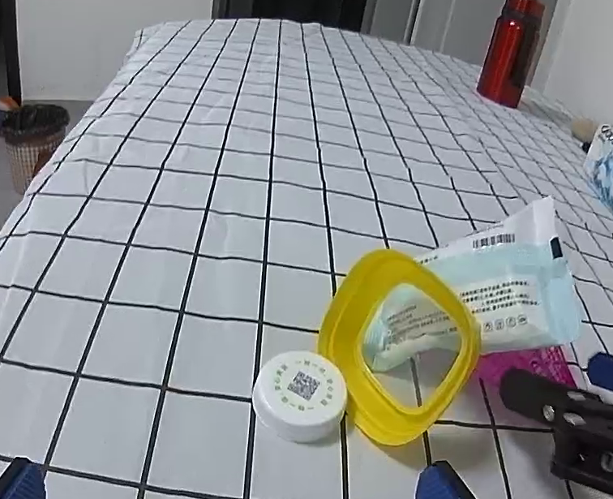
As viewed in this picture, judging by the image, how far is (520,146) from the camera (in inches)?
22.40

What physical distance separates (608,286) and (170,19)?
204.8 centimetres

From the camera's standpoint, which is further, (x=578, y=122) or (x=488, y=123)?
(x=578, y=122)

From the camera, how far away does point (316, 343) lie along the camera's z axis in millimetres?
235

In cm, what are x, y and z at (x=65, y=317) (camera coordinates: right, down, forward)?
(-11.4, 3.0, 21.4)

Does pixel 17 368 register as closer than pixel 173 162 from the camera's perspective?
Yes

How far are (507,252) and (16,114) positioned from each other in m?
1.787

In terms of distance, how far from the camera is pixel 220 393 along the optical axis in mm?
200

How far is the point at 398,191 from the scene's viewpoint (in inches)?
15.04

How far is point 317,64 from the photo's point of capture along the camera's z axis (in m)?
0.652

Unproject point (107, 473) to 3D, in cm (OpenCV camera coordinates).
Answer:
(-7.2, 8.1, 15.9)

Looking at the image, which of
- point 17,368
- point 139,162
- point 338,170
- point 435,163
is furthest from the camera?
point 435,163

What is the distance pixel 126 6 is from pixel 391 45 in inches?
59.05

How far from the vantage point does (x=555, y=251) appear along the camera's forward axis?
0.194 m

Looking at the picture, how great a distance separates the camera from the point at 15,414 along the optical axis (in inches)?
6.58

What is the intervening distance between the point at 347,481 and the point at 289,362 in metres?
0.056

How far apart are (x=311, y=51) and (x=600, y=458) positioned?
0.687m

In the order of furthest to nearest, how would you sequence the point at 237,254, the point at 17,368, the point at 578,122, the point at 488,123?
the point at 578,122 > the point at 488,123 > the point at 237,254 > the point at 17,368

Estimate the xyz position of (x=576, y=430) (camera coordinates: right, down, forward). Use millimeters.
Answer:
(88, 53, 134)

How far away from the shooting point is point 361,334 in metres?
0.222

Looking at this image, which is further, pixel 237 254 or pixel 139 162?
pixel 139 162

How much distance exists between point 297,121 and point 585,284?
288mm

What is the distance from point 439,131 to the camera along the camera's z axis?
52.0 cm
